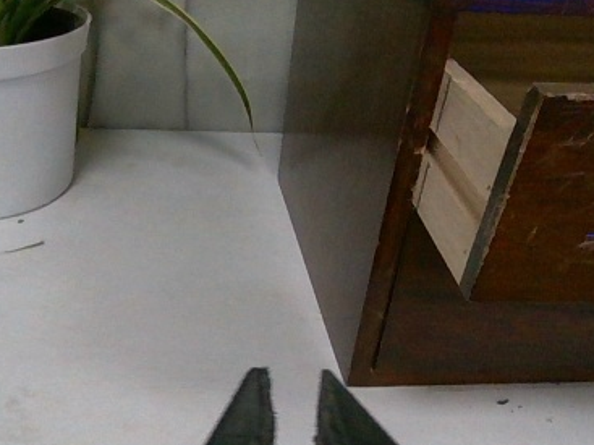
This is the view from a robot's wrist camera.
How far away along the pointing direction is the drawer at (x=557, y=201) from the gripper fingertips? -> approximately 96 millimeters
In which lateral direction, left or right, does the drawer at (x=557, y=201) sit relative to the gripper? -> right
